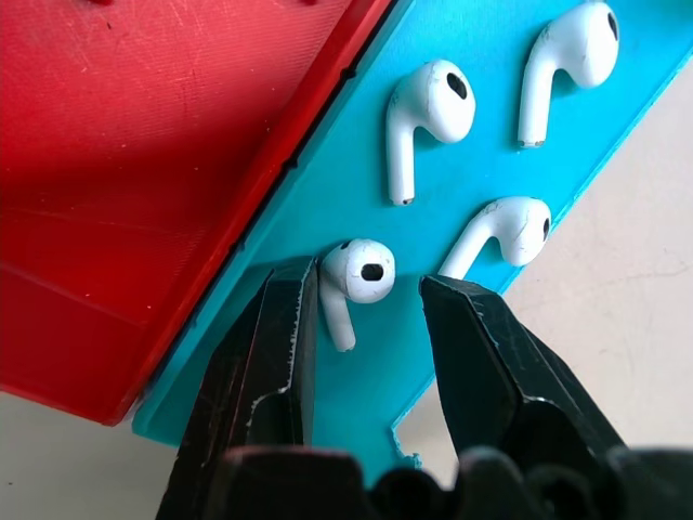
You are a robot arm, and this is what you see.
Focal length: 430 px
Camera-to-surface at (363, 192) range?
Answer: 0.098 metres
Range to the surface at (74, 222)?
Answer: 0.090 metres
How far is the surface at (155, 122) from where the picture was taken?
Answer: 0.086 metres
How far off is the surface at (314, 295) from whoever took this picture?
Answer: 0.095 metres
